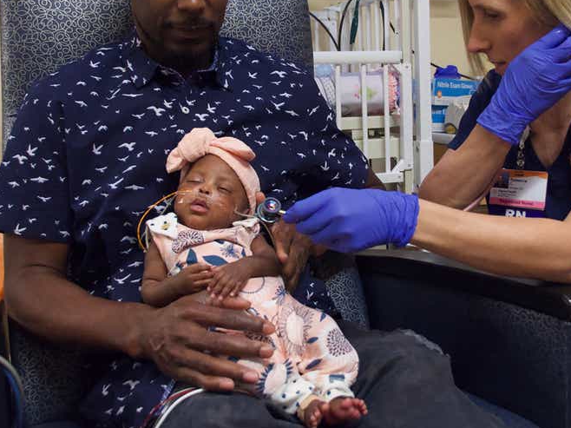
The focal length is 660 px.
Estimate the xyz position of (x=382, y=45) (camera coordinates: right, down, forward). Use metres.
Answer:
(0.31, -0.55, 2.09)

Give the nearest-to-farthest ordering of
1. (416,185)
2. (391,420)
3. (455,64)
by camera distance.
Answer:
(391,420)
(416,185)
(455,64)

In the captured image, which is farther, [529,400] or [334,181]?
[334,181]

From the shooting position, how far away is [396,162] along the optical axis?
6.77 feet

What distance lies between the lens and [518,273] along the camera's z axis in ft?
3.19

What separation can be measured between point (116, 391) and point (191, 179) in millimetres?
335

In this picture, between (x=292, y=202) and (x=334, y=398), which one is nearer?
(x=334, y=398)

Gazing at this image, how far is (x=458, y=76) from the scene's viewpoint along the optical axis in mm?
2310

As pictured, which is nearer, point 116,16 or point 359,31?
point 116,16

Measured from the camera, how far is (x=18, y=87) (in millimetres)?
1268

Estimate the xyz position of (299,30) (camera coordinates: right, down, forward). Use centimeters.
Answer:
(3, -41, 144)

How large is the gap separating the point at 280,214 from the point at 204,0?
396 mm

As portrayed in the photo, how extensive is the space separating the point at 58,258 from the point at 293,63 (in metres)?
0.63

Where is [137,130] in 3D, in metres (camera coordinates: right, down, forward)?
(-0.25, -0.15, 1.16)

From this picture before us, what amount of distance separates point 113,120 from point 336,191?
1.36 ft

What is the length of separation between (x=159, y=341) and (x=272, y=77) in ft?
1.95

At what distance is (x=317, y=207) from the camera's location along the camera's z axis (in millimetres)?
1013

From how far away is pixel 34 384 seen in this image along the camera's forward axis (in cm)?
115

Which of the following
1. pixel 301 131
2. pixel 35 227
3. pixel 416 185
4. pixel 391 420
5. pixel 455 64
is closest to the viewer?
pixel 391 420

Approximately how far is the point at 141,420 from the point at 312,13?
1.85 meters

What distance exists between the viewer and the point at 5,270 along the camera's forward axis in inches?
43.2

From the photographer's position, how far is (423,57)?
185 centimetres

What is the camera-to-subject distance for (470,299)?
3.49 ft
